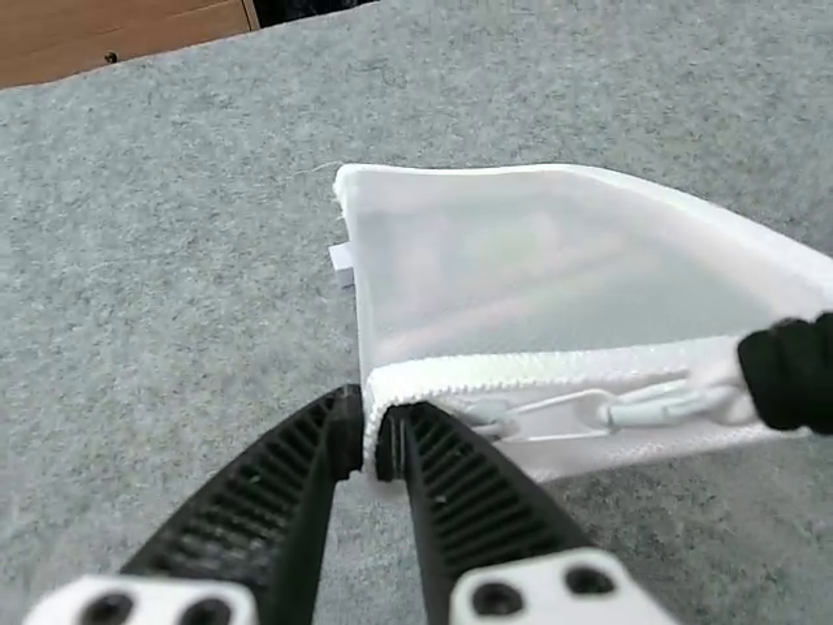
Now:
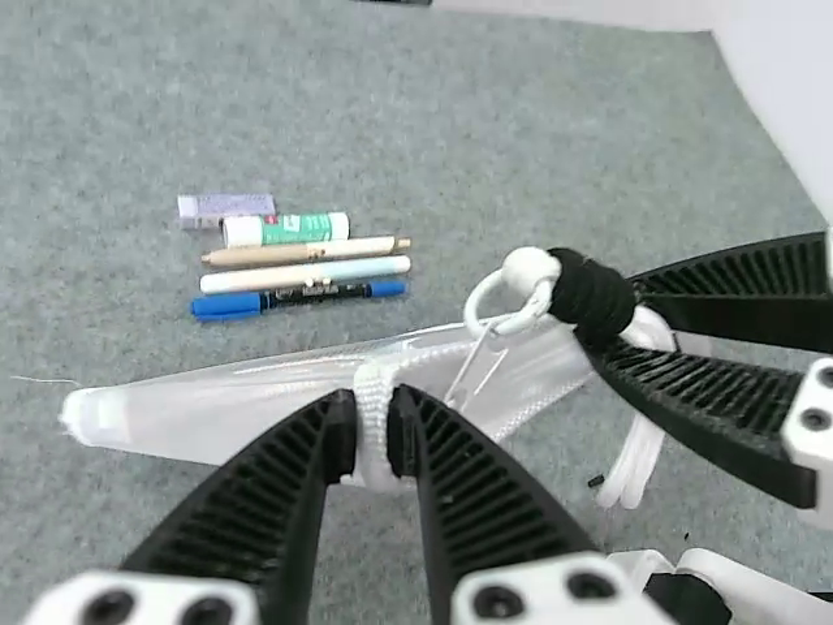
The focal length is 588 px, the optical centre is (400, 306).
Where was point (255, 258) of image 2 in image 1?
[436, 302]
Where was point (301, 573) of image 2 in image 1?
on the gripper
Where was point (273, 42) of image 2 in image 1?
[407, 45]
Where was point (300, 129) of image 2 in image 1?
[459, 130]
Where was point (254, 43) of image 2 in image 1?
[385, 54]
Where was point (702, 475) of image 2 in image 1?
out of view
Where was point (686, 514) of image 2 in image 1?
out of view
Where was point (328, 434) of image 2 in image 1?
on the gripper
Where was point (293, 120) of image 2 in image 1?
[448, 122]
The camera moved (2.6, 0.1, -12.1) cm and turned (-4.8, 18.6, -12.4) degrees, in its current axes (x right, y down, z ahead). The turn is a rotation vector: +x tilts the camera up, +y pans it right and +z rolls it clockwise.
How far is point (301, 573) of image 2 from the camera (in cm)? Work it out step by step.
In image 1: it moves with the camera, so can't triangulate
Depth by eye ≈ 9.4 cm
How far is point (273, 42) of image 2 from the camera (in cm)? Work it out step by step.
In image 1: (407, 45)
Lens distortion: small
With the camera's turn undone = (407, 45) rotated by (4.8, -18.6, 12.4) degrees = (275, -40)
Disparity in y = -40 − 42 = -82 px
Pixels from centre = -40 − 306 = -346 px
Depth = (focal length × move down − pixels from centre × move ahead) ÷ disparity = (588 × 0.1 − (-346) × (-12.1)) ÷ (-82) = (58.8 − 4186.6) ÷ (-82) = -4127.8 ÷ (-82) = 50.3 cm
